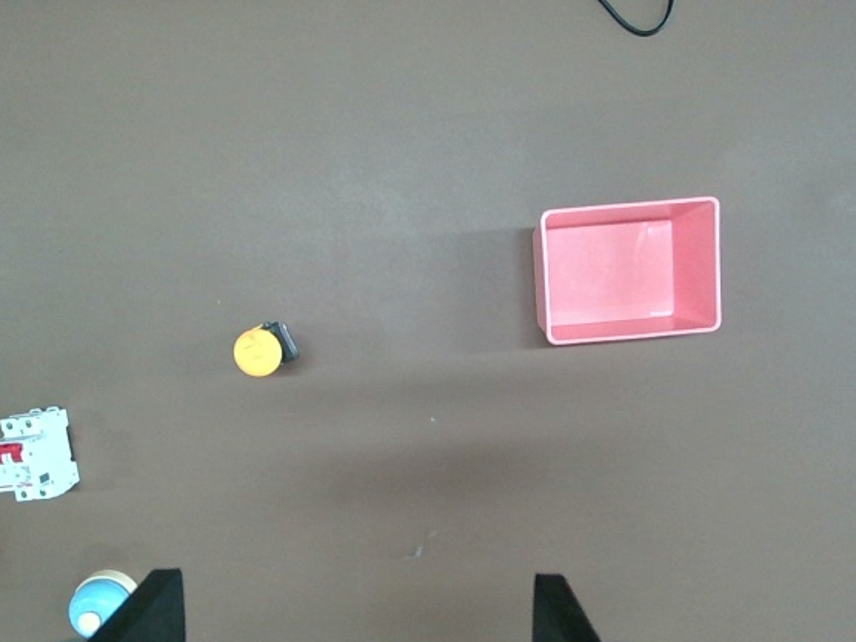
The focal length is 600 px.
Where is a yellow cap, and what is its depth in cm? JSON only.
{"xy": [257, 353], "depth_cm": 48.0}
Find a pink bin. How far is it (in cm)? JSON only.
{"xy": [627, 270], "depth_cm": 55.2}
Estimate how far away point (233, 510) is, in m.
0.59
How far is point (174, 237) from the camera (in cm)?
54.9
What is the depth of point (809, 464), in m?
0.58
